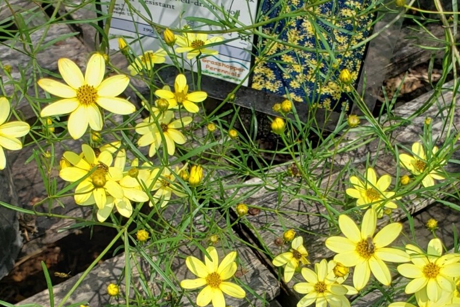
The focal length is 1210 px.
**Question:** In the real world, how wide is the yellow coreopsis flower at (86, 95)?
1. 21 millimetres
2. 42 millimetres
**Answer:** 2.

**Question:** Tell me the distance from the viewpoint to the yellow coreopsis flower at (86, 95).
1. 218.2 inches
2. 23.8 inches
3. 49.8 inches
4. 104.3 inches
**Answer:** 2.

